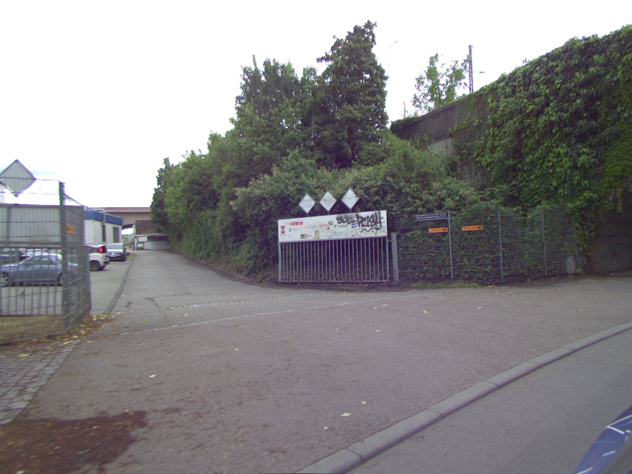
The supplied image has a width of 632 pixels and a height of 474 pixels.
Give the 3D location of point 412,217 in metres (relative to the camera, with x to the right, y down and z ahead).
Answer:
(3.30, -0.66, 13.48)

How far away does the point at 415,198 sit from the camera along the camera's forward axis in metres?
13.5

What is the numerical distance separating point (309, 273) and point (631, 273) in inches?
444

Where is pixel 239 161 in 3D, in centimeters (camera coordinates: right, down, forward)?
(-428, -401, 2161)

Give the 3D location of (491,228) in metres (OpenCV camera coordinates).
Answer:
(5.35, -0.26, 12.15)

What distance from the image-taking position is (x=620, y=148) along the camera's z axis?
44.1 feet

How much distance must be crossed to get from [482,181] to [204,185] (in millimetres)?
18687

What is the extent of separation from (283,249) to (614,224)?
12.7 m

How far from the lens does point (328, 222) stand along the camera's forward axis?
1449 centimetres

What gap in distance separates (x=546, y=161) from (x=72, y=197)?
1554cm

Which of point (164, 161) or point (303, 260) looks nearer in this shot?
point (303, 260)

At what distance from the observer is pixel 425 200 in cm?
1343

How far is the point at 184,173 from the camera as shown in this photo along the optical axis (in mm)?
27380

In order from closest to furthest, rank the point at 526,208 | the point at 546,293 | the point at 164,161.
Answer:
the point at 546,293
the point at 526,208
the point at 164,161

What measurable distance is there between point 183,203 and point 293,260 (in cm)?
1652

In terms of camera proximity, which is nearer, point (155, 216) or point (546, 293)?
point (546, 293)

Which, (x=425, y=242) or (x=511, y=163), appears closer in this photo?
(x=425, y=242)

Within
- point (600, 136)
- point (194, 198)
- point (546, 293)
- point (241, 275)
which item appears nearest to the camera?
point (546, 293)

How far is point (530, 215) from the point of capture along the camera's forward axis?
50.8 ft

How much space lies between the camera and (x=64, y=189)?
617 centimetres

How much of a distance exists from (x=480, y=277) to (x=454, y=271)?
2.63ft

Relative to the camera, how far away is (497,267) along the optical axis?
40.0 ft

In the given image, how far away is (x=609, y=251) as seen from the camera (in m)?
15.0
